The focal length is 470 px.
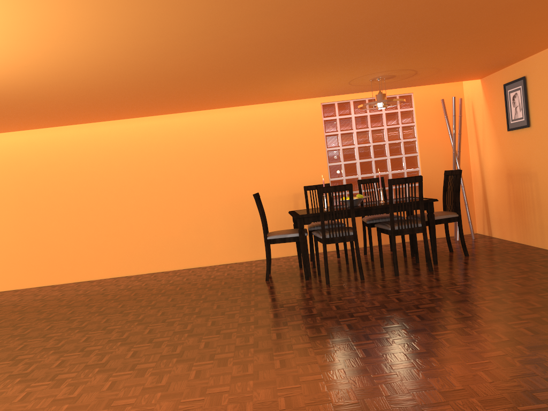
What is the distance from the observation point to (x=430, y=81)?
4823 mm

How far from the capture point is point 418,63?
3.90 meters

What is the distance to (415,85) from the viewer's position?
4.97 metres

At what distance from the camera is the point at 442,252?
4.68 m

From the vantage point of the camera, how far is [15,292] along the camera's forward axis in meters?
5.22

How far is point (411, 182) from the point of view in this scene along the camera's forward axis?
3.85 meters

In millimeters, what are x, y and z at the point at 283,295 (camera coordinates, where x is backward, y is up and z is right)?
(-3695, -702, 77)

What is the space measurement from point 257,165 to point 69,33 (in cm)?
329

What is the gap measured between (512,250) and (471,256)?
0.41m

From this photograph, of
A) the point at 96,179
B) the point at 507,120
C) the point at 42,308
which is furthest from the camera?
the point at 96,179

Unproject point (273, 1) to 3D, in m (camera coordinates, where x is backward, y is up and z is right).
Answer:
(-2.17, 0.93, 0.00)

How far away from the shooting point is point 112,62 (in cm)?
284

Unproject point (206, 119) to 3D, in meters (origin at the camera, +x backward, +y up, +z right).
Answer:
(-5.41, 0.98, -0.77)

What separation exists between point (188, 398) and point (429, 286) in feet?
6.77

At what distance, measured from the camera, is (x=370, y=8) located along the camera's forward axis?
2.42 metres

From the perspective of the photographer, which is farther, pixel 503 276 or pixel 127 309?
pixel 127 309

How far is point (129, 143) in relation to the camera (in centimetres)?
540

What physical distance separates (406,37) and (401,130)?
2.56 meters

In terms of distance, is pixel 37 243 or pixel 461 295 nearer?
pixel 461 295

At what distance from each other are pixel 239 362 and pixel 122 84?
216 cm

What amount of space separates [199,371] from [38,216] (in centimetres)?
388

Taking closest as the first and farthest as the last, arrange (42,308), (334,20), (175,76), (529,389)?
1. (529,389)
2. (334,20)
3. (175,76)
4. (42,308)

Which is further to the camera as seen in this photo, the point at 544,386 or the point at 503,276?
the point at 503,276
